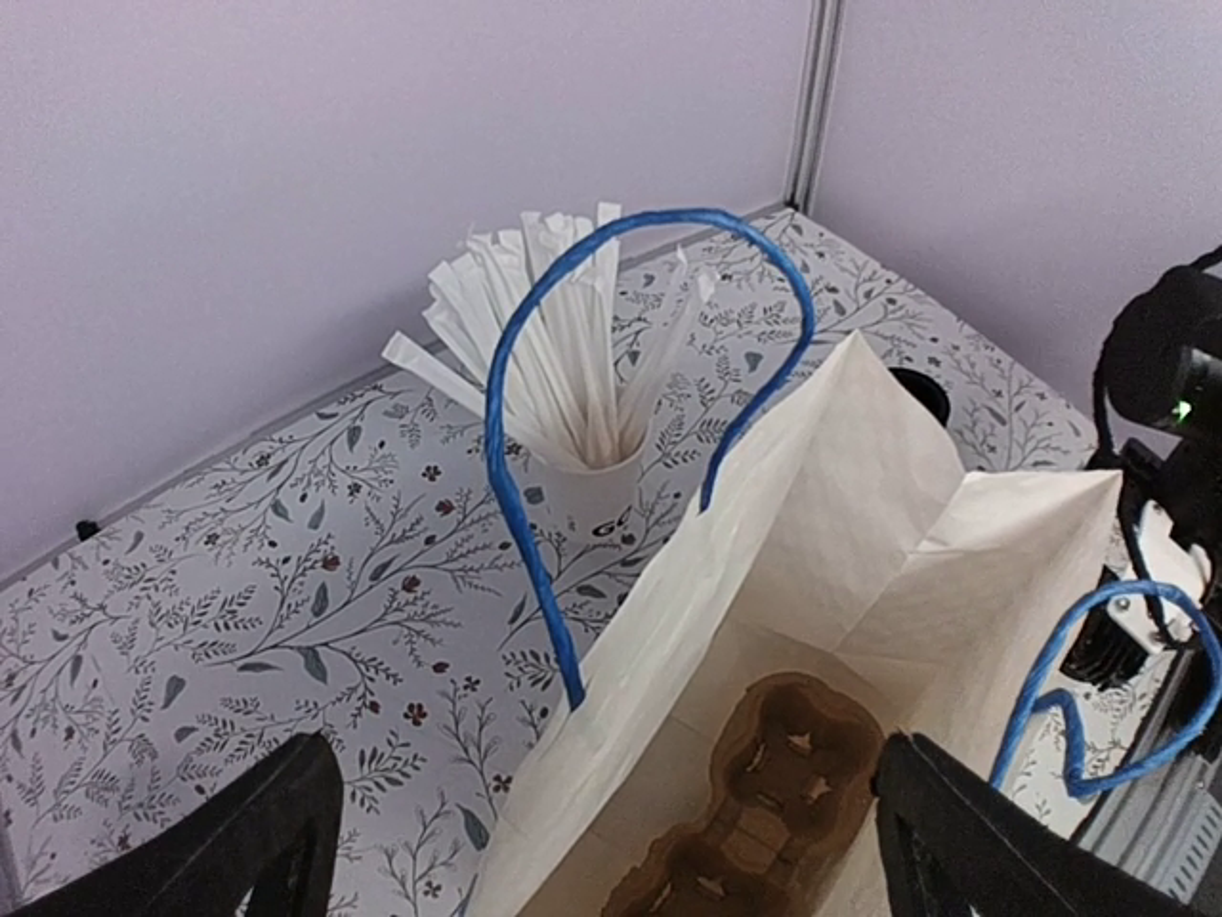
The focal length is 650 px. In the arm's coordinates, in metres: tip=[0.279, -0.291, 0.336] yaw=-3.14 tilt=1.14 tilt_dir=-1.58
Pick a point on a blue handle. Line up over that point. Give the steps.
Blue handle: pixel (1037, 677)
Where the gripper would land: (597, 872)
Error right in the image: about 0.102 m
Error up in the image: about 0.018 m
Image right, in the arm's axes = (cos(yaw), sin(yaw)) = (cos(-3.14), sin(-3.14)) = (-1.000, -0.002)
Image up, in the arm's axes = (-sin(yaw), cos(yaw)) = (0.002, -1.000)
Move = error right * image right + error up * image up = 0.102 * (-1.000, -0.002) + 0.018 * (0.002, -1.000) = (-0.102, -0.018) m
Goal = tip + move = (0.279, -0.291) + (-0.102, -0.018) = (0.177, -0.309) m
Distance to move = sqrt((-0.102)^2 + (-0.018)^2) = 0.104 m
Lined up before the move (within 0.02 m)? 0.104 >= 0.02, so no
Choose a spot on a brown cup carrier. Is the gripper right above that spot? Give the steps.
Brown cup carrier: pixel (799, 746)
Where the gripper would land: (597, 872)
Error right in the image: about 0.133 m
Error up in the image: about 0.078 m
Image right, in the arm's axes = (cos(yaw), sin(yaw)) = (cos(-3.14), sin(-3.14)) = (-1.000, -0.002)
Image up, in the arm's axes = (-sin(yaw), cos(yaw)) = (0.002, -1.000)
Move = error right * image right + error up * image up = 0.133 * (-1.000, -0.002) + 0.078 * (0.002, -1.000) = (-0.133, -0.078) m
Goal = tip + move = (0.279, -0.291) + (-0.133, -0.078) = (0.146, -0.369) m
Distance to move = sqrt((-0.133)^2 + (-0.078)^2) = 0.154 m
Lined up (within 0.02 m)? 0.154 >= 0.02, so no
